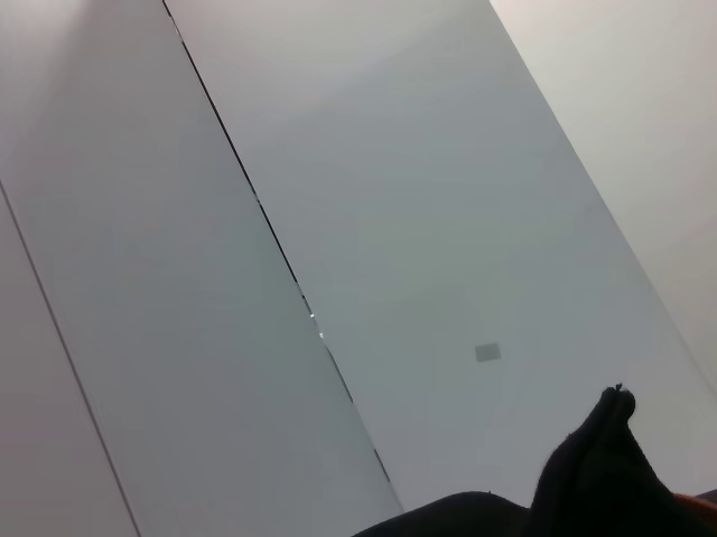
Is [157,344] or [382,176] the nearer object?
[157,344]

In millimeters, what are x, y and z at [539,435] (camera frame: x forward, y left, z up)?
(778, -213, -186)

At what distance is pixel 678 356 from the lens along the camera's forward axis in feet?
2.37

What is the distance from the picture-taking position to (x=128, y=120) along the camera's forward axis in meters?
0.78

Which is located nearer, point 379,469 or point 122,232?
point 122,232

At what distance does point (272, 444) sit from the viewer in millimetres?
732

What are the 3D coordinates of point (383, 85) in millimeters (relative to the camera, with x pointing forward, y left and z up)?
(852, -41, 232)

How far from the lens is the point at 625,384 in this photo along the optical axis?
2.432 feet

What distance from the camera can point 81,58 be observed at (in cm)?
76.3

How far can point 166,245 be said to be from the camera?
29.17 inches

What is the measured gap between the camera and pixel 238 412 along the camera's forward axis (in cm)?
71.6

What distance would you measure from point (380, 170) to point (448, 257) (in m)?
0.14

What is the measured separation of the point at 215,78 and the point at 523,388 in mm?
568

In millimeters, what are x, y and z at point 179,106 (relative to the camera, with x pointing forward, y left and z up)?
(849, 212, 205)

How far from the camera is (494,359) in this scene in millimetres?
799

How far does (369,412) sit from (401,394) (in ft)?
0.17

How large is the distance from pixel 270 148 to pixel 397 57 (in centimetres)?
20.1

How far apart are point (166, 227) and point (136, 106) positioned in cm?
15.5

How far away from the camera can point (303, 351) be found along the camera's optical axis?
844mm

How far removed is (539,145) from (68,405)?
55.9 cm
